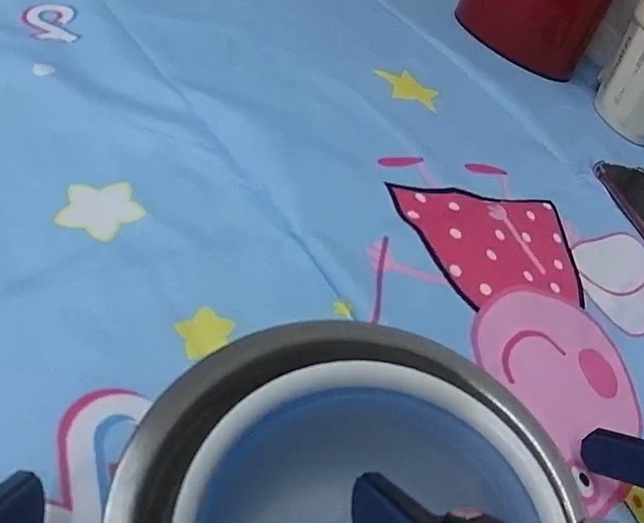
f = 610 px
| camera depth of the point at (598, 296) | 32.8 cm |
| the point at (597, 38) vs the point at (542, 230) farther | The point at (597, 38) |
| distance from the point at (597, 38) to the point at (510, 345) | 46.7 cm |
